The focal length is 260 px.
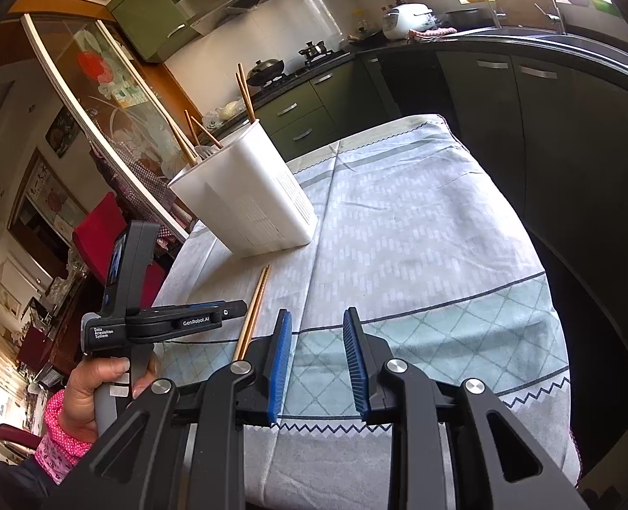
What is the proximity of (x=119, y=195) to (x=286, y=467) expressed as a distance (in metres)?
1.404

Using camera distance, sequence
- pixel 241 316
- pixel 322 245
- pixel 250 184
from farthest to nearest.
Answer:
pixel 322 245 → pixel 241 316 → pixel 250 184

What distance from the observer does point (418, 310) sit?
0.652 ft

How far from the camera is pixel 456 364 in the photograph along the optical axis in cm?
15.4

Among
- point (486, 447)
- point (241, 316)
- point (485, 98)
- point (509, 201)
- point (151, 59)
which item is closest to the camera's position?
point (486, 447)

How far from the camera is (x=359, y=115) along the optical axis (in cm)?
166.6

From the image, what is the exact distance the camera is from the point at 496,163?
0.809m

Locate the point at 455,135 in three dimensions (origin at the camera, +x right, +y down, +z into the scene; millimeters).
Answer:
(664, -561, 1003)

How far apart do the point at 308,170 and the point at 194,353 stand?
37.0cm

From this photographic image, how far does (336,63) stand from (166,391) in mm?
1889

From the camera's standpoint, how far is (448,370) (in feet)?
0.505

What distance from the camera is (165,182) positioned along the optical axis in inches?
43.16

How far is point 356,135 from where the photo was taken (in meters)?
0.489

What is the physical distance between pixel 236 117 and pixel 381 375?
1.837 metres

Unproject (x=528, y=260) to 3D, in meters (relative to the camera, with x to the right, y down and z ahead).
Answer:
(0.183, 0.005, 0.167)

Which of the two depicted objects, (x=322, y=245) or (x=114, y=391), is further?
(x=322, y=245)

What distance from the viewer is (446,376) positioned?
15.2 centimetres

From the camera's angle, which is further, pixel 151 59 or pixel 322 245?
pixel 151 59

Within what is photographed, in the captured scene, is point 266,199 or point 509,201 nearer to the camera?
point 266,199

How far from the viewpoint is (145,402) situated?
2.25 inches

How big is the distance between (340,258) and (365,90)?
1739 mm

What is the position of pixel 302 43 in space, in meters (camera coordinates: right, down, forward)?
(-0.091, -1.763, 1.655)

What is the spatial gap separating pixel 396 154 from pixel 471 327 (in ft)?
0.961
